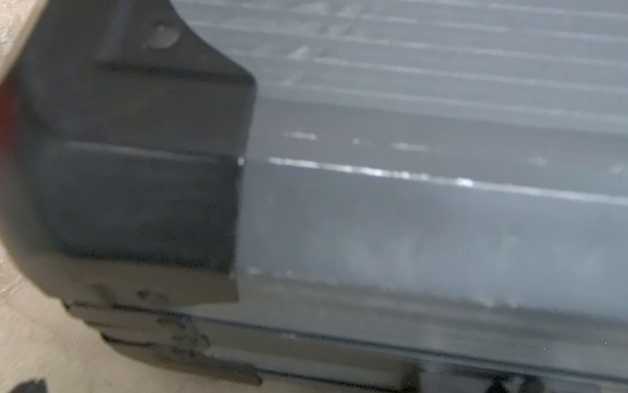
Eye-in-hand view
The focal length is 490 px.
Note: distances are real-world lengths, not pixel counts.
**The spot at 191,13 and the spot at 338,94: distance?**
Approx. 30mm

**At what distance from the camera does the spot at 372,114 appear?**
Approx. 74mm

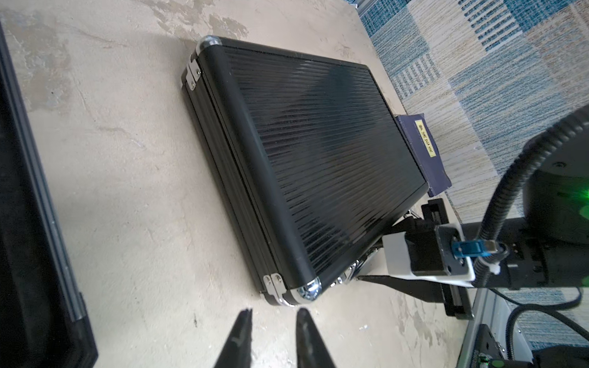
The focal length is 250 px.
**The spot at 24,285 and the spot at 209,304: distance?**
Approx. 109mm

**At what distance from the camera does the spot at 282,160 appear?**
Approx. 205mm

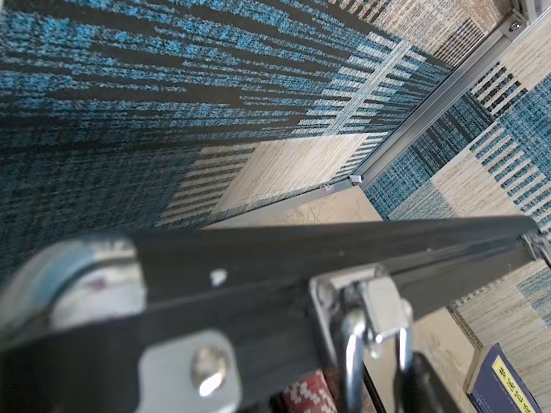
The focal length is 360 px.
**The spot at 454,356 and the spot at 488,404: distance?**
Approx. 67mm

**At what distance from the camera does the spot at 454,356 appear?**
Approx. 515mm

